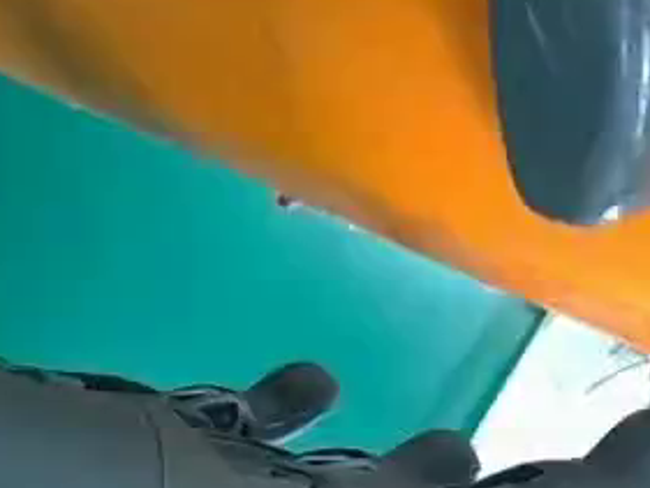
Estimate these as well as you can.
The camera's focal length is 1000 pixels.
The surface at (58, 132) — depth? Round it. 34 centimeters.
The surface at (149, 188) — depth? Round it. 39 centimeters.
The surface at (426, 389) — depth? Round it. 68 centimeters.
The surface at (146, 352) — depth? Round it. 43 centimeters.
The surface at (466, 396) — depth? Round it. 74 centimeters.
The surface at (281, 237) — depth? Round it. 47 centimeters.
